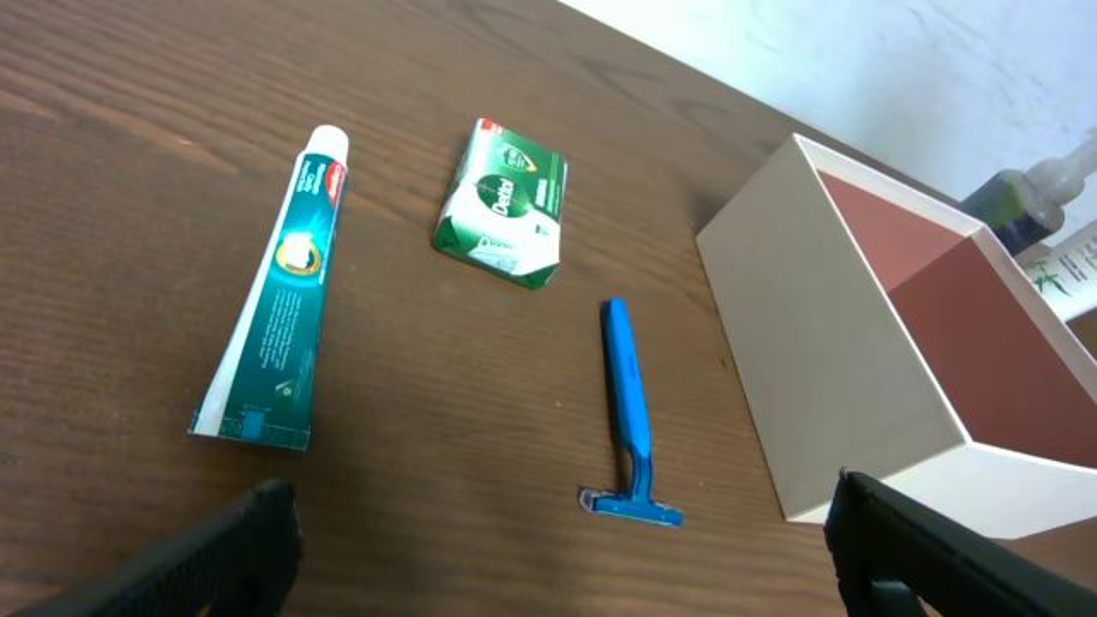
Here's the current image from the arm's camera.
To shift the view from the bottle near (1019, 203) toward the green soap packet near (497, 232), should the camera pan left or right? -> left
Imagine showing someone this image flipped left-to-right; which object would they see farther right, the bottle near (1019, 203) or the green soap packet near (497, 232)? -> the green soap packet
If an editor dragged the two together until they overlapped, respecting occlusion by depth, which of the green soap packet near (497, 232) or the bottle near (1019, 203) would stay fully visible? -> the green soap packet
